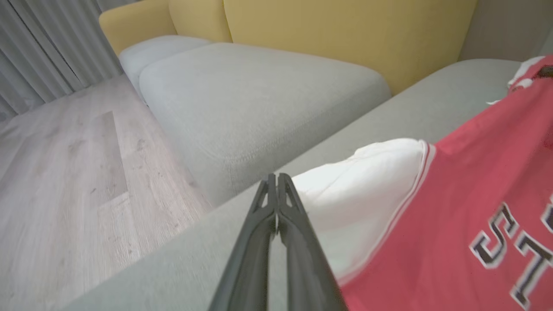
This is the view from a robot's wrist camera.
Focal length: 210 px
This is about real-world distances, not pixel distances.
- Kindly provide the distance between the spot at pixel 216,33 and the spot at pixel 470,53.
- 134.6 cm or so.
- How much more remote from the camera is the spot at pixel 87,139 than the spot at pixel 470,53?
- by 70.1 cm
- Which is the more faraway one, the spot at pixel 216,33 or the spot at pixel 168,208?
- It's the spot at pixel 216,33.
